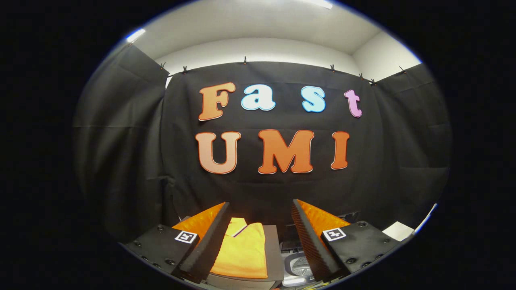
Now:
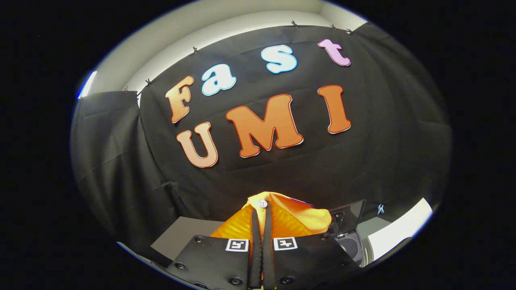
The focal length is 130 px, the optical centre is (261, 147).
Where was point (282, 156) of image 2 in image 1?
[291, 179]
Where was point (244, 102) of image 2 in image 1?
[276, 127]
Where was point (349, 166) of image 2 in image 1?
[337, 196]
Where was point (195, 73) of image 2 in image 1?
[238, 82]
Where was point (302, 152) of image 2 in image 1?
[308, 179]
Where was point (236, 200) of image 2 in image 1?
[232, 212]
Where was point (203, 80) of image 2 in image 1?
[245, 93]
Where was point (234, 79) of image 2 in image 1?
[273, 103]
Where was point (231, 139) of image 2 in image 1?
[254, 154]
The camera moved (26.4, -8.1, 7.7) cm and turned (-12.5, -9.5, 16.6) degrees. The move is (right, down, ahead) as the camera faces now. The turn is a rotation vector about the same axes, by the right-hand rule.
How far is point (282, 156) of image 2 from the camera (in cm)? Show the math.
In image 1: (291, 179)
Lens distortion: too large to triangulate
Depth by eye ≈ 77.0 cm
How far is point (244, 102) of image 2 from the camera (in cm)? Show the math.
In image 1: (276, 127)
Lens distortion: too large to triangulate
Depth by eye ≈ 71.0 cm
